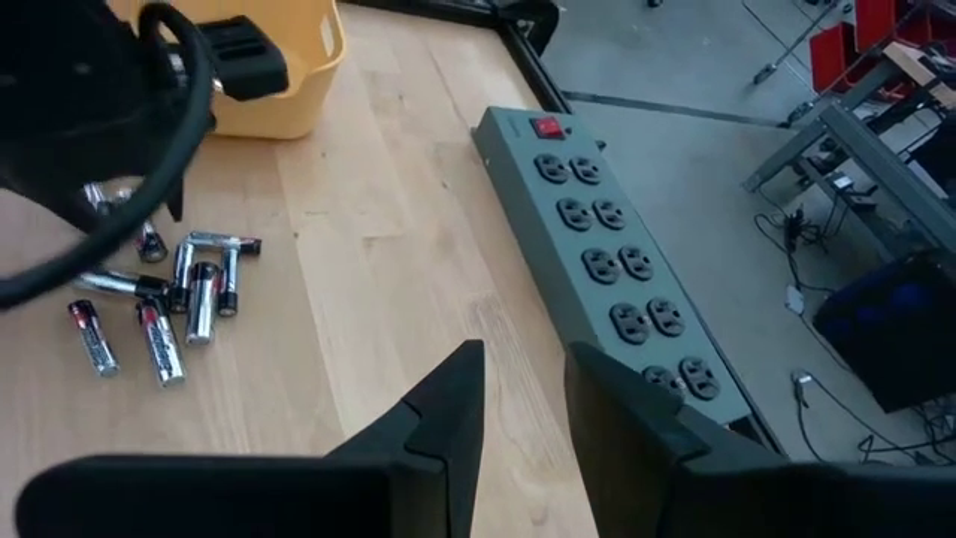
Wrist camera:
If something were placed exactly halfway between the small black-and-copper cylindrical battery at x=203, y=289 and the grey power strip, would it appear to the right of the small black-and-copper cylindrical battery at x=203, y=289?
Yes.
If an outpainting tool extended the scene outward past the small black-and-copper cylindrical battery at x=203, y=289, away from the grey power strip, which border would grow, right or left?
Left.
